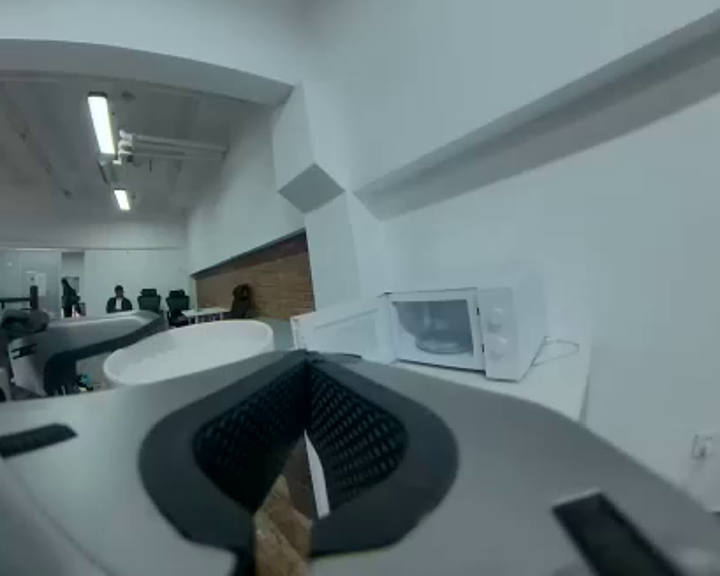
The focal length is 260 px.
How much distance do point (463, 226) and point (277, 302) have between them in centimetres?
171.3

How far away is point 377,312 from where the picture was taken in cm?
89.5

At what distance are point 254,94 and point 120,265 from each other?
5.067 meters

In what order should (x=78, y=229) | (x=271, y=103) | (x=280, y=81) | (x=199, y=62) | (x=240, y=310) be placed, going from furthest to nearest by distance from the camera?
1. (x=78, y=229)
2. (x=240, y=310)
3. (x=271, y=103)
4. (x=280, y=81)
5. (x=199, y=62)

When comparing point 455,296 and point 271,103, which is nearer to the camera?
point 455,296

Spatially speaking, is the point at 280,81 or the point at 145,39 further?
the point at 280,81

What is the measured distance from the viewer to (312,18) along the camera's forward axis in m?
1.083

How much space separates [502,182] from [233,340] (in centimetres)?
95.8

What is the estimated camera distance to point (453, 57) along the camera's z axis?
67.1 cm

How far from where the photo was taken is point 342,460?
0.310ft

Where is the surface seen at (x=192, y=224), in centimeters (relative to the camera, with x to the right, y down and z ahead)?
(-325.3, -112.7, 442.9)

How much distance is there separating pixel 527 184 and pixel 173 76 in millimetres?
1549

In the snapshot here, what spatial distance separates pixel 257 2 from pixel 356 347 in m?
1.864

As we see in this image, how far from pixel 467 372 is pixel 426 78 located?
3.159 feet

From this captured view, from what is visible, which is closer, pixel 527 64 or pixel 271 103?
pixel 527 64

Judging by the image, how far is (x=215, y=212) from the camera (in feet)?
9.947

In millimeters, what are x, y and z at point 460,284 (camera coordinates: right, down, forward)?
(383, -5, 1029)

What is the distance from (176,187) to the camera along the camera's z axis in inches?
146.62

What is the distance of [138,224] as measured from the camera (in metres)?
4.099

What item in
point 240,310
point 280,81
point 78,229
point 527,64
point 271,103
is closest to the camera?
point 527,64

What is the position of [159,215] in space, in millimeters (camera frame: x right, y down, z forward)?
(-4124, -1322, 4367)

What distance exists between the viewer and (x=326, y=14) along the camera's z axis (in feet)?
3.272

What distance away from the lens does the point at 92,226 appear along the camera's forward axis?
11.596ft
